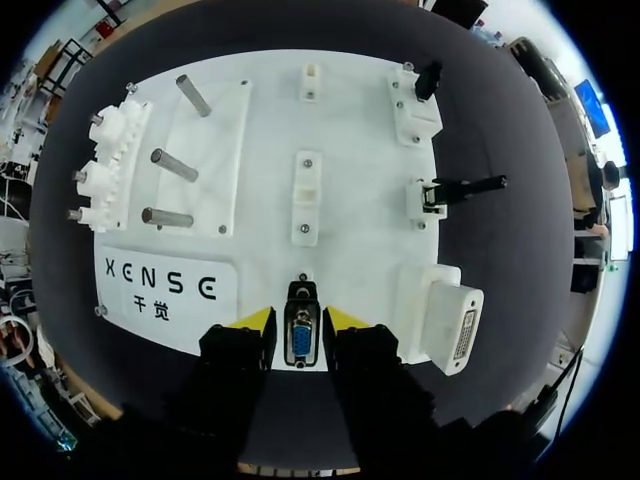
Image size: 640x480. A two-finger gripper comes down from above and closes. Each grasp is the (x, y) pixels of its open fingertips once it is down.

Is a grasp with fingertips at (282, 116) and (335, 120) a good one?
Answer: No

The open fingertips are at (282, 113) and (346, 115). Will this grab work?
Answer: No

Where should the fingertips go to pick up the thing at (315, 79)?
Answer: [[286, 82], [334, 84]]

